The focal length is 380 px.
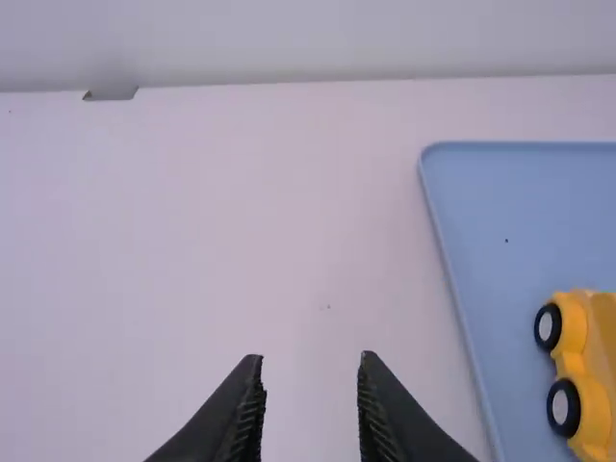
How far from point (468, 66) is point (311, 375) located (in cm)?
48.4

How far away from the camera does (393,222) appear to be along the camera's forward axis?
319 mm

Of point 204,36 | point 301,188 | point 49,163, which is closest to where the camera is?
point 301,188

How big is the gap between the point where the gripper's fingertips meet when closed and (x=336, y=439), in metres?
0.136

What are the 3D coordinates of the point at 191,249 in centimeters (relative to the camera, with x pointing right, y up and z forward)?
(-9.4, -1.1, 30.2)

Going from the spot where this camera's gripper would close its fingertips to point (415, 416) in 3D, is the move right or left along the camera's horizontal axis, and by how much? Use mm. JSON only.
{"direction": "right", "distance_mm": 18}

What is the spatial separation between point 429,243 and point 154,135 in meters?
0.317

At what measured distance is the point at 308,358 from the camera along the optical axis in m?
0.238

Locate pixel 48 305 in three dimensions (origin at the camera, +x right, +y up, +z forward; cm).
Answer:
(-18.6, -5.0, 26.7)

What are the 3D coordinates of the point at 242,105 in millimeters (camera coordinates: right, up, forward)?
(-82, 160, 463)

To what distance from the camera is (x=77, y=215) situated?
332 millimetres

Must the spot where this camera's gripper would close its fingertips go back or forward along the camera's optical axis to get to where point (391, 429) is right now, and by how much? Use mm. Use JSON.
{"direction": "back", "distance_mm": 23}

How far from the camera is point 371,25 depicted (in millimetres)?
479

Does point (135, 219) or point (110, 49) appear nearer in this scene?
point (135, 219)

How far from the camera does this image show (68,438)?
20.7 cm

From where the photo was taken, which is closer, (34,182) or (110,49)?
(34,182)

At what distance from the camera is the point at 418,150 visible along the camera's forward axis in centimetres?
39.1

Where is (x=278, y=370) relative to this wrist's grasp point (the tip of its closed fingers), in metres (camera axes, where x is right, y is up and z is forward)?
(-0.020, -0.048, 0.138)

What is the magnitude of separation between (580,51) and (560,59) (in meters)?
0.025

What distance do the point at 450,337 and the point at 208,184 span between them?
0.247m

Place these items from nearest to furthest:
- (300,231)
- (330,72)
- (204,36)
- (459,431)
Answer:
(459,431), (300,231), (204,36), (330,72)

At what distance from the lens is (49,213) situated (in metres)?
0.334

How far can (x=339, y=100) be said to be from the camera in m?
0.468

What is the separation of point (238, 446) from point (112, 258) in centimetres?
26.2

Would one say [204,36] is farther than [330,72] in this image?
No

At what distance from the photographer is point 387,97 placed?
0.470m

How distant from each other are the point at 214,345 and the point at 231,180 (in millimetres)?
171
